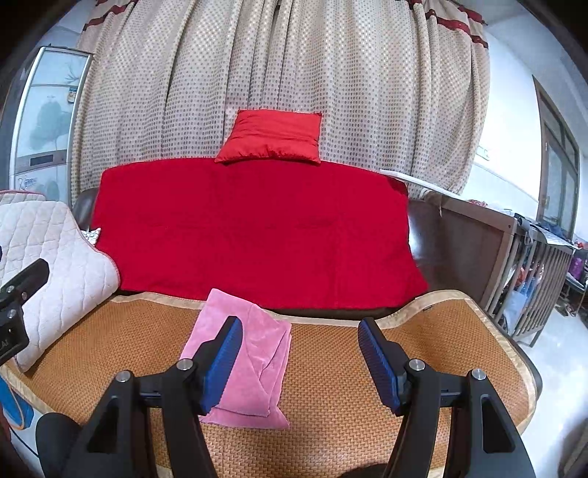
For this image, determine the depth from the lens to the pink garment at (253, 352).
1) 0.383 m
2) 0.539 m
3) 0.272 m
1
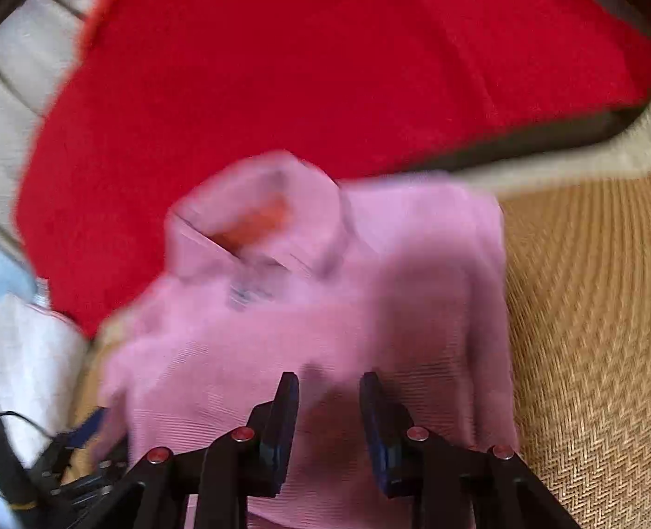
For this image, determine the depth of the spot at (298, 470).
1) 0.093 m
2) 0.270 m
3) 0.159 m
1
